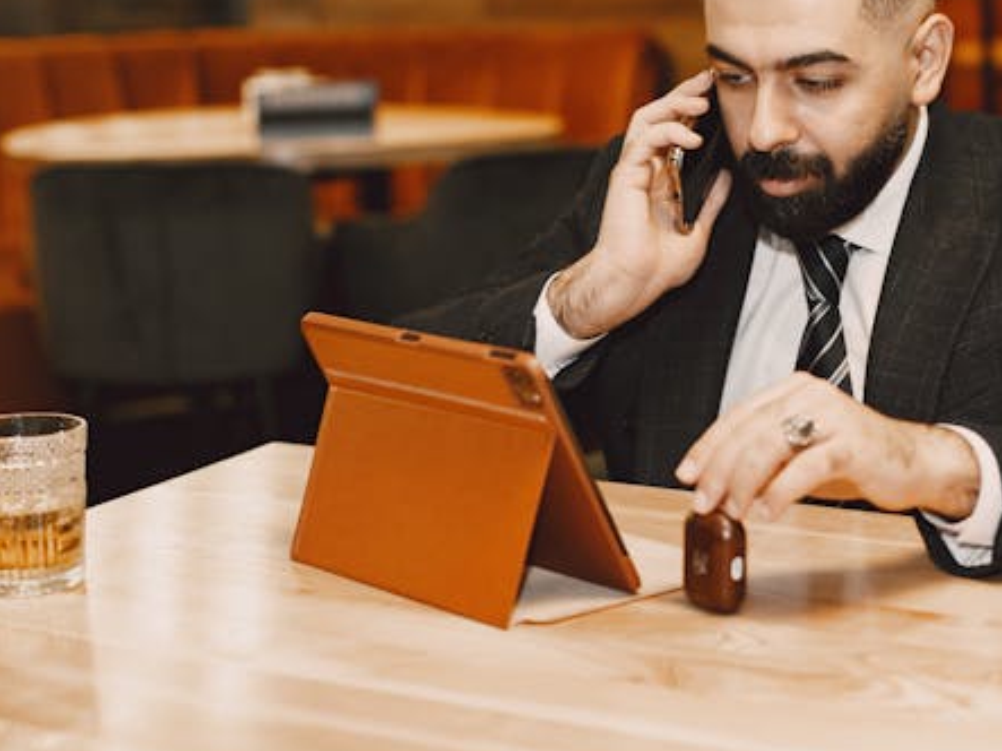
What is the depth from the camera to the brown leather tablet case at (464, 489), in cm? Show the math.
Opposite edges: (291, 552), (628, 552)
Actual span parallel to the image plane ≈ 25.4 cm
Span in the image = 628 − 291 = 337 px
Focal length ≈ 1980 px
Distance from the camera = focal length × actual span / span in the image = 1980 × 25.4 / 337 = 149.2 cm
